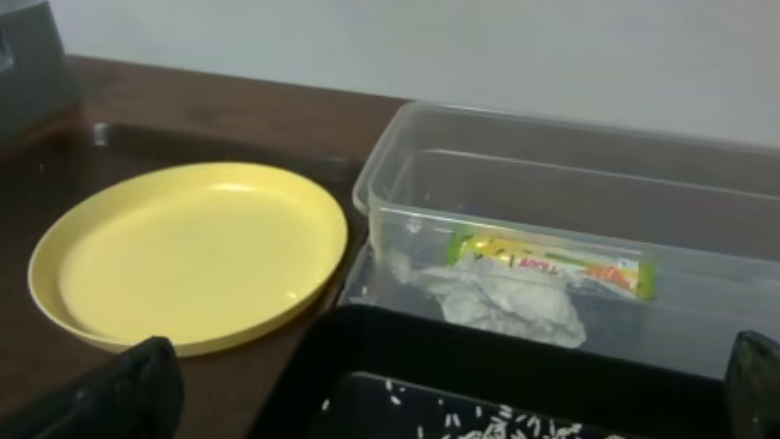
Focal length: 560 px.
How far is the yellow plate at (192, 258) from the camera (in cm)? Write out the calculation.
True size ≈ 17.8 cm
Opposite edges: (31, 259), (338, 259)
Size in pixels = 338 - 31 = 307 px
Depth = focal length × true size / size in pixels = 560 × 17.8 / 307 = 32.5 cm
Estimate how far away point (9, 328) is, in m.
0.301
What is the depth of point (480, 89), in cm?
60.4
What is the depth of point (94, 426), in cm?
7.5
